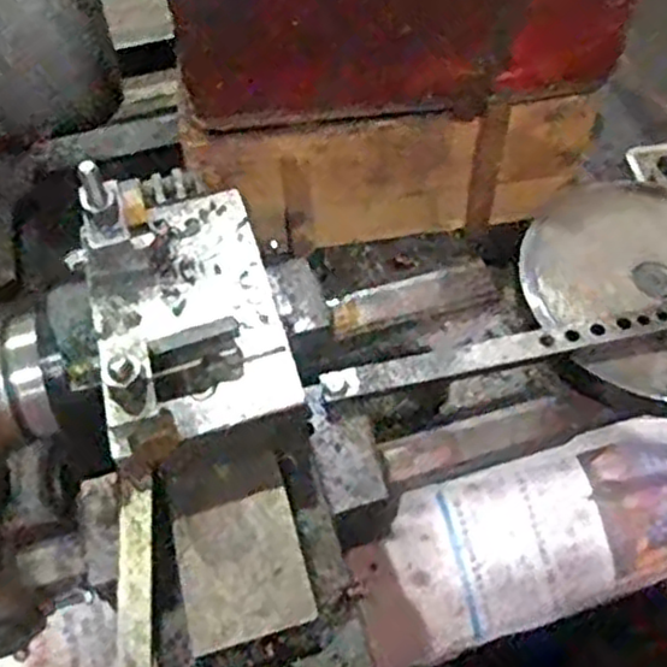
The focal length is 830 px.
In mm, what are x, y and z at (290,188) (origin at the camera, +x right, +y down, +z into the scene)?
(-37, -126, 706)

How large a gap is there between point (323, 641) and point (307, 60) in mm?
395

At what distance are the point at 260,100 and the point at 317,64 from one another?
2.11 inches

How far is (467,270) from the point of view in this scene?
0.626 metres

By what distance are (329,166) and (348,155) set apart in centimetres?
2.0

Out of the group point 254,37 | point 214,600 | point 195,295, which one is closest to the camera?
point 214,600

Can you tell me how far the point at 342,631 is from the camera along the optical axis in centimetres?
47.5

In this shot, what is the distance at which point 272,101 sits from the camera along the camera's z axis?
24.94 inches

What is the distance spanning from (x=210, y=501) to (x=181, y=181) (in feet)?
0.803

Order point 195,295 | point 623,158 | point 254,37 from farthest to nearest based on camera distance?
point 623,158, point 254,37, point 195,295

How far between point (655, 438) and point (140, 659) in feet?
1.329

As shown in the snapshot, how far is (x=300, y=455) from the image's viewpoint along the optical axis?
0.524 meters

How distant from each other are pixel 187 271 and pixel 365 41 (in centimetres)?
22.4

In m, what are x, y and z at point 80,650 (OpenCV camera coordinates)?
(-0.173, 0.213, 0.597)

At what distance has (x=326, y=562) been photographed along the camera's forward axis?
0.489 metres

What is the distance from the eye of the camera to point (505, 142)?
70.6 cm

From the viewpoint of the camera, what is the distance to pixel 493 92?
0.656 meters

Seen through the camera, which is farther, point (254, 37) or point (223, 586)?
point (254, 37)

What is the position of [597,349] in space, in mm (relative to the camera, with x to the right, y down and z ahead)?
(175, 9, 558)

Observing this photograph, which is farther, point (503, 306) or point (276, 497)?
point (503, 306)

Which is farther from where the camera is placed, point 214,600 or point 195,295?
point 195,295

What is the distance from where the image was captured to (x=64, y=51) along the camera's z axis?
642 millimetres

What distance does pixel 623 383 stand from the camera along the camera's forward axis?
0.554m
